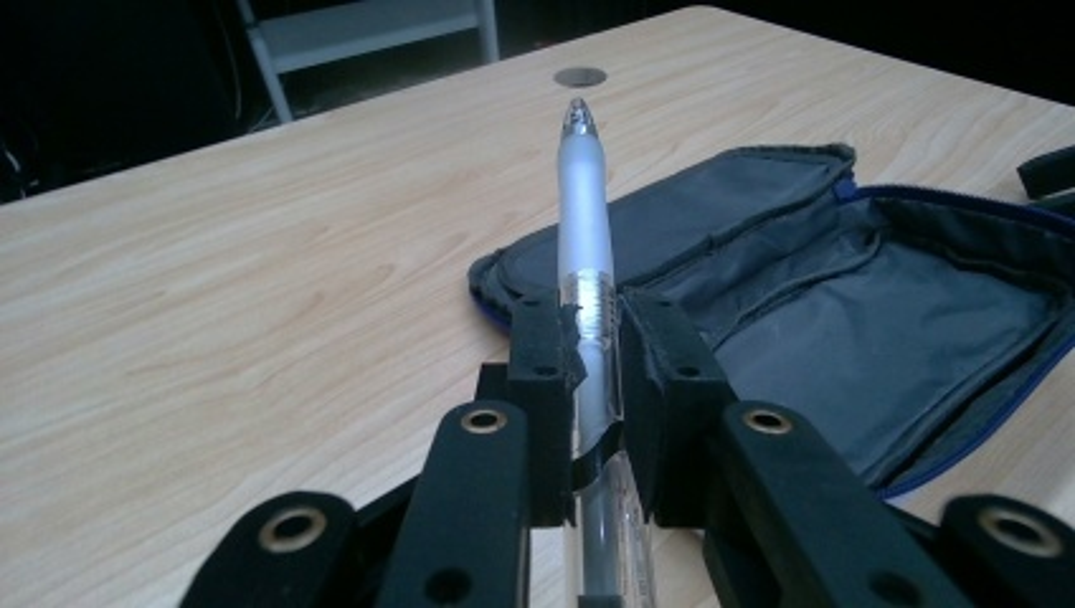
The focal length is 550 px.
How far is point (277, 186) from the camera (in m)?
0.397
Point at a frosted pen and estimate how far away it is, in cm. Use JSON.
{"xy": [609, 571], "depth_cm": 8.1}
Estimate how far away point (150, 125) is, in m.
1.382
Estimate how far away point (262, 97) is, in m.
1.736
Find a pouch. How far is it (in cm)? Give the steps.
Position in the image: (870, 297)
Endpoints: (700, 165), (1028, 394)
Size in pixels = sqrt((1028 - 700)^2 + (394 - 165)^2) = 400 px
True size: about 20.1 cm
Distance = focal length * true size / size in pixels = 550 * 20.1 / 400 = 27.6 cm
